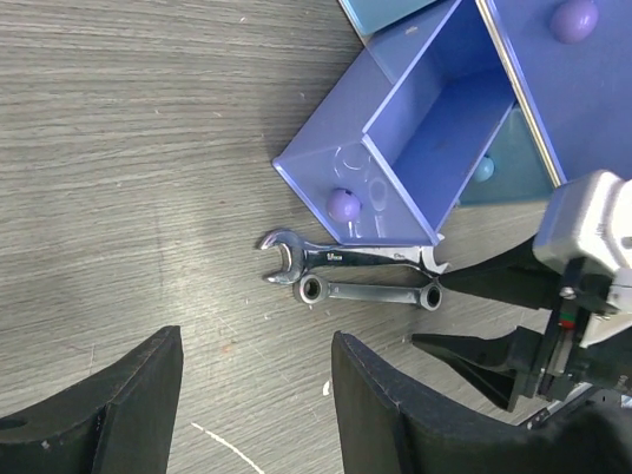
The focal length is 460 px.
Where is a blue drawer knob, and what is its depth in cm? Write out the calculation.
Pixel: (344, 206)
Edges: (327, 201), (360, 211)
Apparent span = sqrt((360 - 327)**2 + (211 - 201)**2) = 34 px
True span ~ 1.9 cm
Distance = focal length * true span / apparent span = 460 * 1.9 / 34 = 25.7 cm
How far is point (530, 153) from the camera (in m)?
0.292
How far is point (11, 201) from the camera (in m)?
0.200
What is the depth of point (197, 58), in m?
0.243
